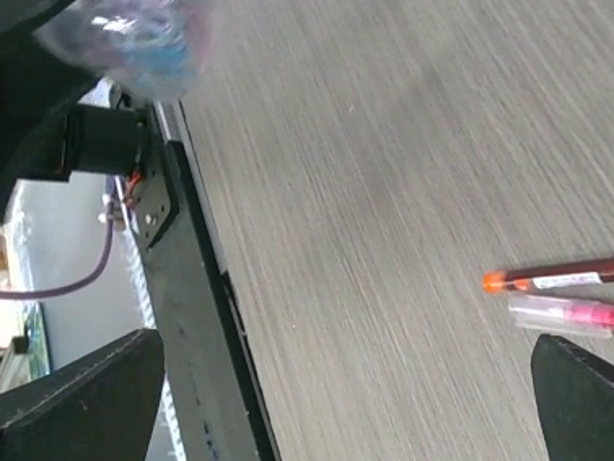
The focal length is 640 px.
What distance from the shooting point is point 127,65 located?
25.8 cm

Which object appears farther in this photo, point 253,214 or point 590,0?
point 253,214

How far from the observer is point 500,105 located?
293 millimetres

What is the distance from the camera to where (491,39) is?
29.9cm

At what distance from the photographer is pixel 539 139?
274mm

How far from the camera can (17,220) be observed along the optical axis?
1.043 m

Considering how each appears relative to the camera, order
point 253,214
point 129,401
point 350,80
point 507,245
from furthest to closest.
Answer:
point 253,214 → point 350,80 → point 507,245 → point 129,401

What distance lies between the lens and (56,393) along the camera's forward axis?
10.4 cm

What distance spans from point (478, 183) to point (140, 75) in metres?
0.157

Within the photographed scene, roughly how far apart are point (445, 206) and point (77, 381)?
237mm

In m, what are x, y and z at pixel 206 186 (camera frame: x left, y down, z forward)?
(0.081, -0.035, 0.529)

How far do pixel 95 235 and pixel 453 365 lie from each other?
1.768 feet

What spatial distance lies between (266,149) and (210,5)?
196 mm

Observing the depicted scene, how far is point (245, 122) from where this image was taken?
1.580 feet

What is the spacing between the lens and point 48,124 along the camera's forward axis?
301mm

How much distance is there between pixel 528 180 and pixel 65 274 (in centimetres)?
68.9

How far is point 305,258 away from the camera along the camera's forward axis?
41.2cm

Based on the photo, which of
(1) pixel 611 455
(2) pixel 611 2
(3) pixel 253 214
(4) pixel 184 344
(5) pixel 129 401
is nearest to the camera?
(1) pixel 611 455

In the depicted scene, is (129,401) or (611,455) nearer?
(611,455)

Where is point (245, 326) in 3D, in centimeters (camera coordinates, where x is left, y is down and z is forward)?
(4.5, 7.1, 46.9)

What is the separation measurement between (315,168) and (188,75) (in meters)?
0.149

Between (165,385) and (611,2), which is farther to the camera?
(165,385)

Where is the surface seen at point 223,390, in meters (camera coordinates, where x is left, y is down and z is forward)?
(0.063, 0.122, 0.487)
